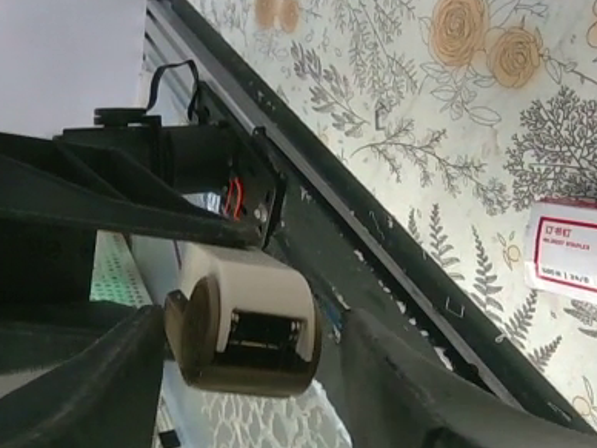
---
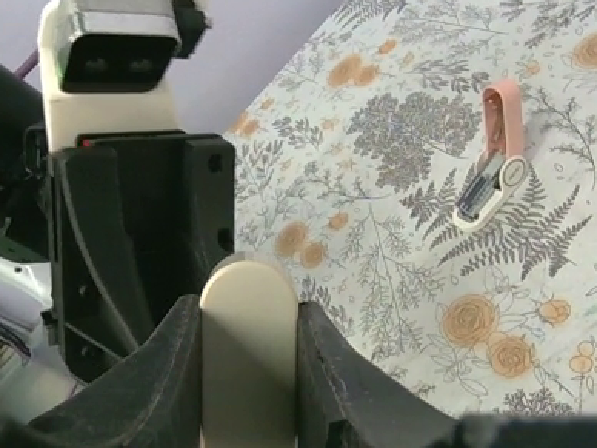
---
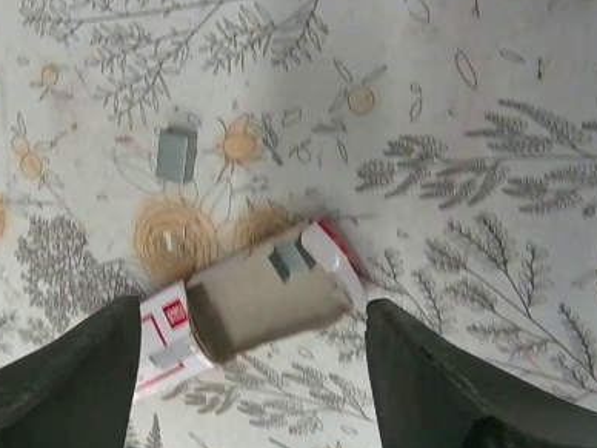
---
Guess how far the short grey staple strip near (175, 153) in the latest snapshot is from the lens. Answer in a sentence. The depth at the short grey staple strip near (175, 153) in the latest snapshot is 23.5 centimeters.
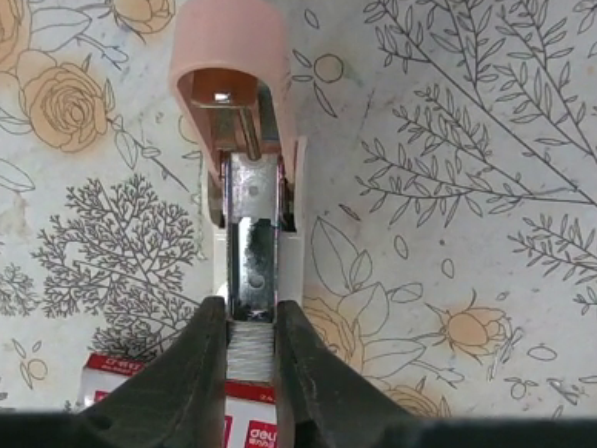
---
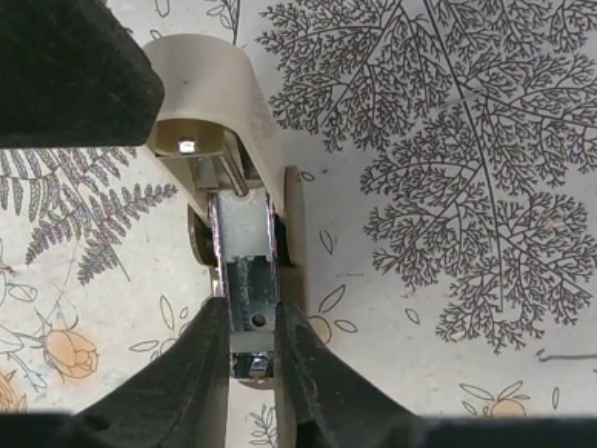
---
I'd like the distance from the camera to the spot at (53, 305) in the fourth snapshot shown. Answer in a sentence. The spot at (53, 305) in the fourth snapshot shown has a depth from the camera of 19.7 centimeters.
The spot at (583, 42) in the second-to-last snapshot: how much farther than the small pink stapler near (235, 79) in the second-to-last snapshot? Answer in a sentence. The depth gap between the small pink stapler near (235, 79) in the second-to-last snapshot and the farther spot at (583, 42) in the second-to-last snapshot is 5.7 centimeters.
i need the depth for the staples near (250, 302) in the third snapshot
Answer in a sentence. Measured from the camera, the staples near (250, 302) in the third snapshot is 24.0 centimeters away.
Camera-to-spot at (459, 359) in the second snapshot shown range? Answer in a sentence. From where the picture was taken, the spot at (459, 359) in the second snapshot shown is about 41.3 centimeters away.
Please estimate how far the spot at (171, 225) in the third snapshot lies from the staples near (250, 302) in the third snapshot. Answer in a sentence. The distance of the spot at (171, 225) in the third snapshot from the staples near (250, 302) in the third snapshot is about 4.6 centimeters.
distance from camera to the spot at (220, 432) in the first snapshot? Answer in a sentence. The spot at (220, 432) in the first snapshot lies at roughly 67.0 centimeters from the camera.
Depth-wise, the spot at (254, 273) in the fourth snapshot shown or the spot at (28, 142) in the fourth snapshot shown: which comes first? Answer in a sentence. Of the two, the spot at (254, 273) in the fourth snapshot shown and the spot at (28, 142) in the fourth snapshot shown, the one nearest the camera is the spot at (254, 273) in the fourth snapshot shown.
